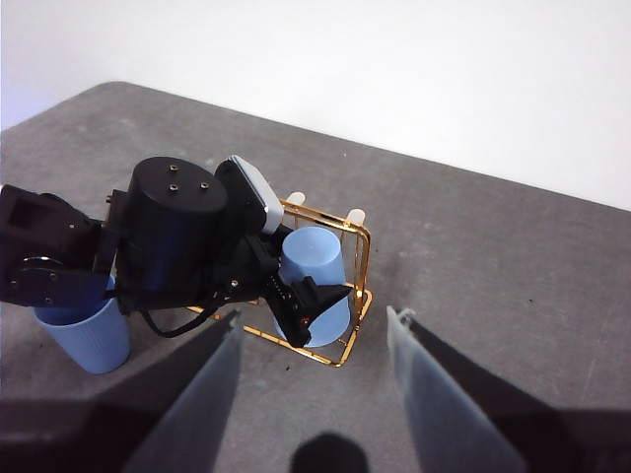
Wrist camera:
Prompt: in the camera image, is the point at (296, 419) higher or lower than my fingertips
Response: The point at (296, 419) is lower in the camera image.

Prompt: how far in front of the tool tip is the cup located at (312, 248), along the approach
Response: 0.211 meters more.

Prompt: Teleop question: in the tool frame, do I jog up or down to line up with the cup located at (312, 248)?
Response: It's down in the gripper's frame.

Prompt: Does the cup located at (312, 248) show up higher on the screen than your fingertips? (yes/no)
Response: Yes.

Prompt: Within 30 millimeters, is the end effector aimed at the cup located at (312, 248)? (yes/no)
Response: No

